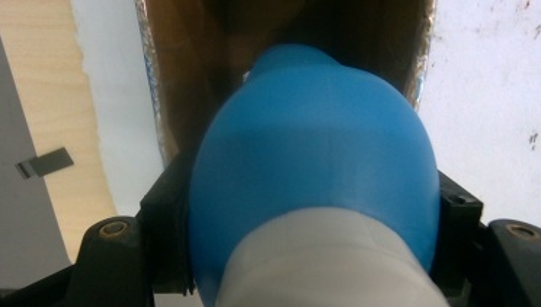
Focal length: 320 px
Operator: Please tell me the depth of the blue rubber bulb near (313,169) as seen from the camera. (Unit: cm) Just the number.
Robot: 6.7
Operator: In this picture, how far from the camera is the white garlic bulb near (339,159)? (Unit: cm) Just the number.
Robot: White garlic bulb not found.
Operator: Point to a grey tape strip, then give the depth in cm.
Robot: (44,163), 31.9 cm
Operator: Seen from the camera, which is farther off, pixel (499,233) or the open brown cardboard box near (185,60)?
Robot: open brown cardboard box near (185,60)
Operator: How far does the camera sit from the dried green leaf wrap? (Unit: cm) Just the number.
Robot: Dried green leaf wrap not found.
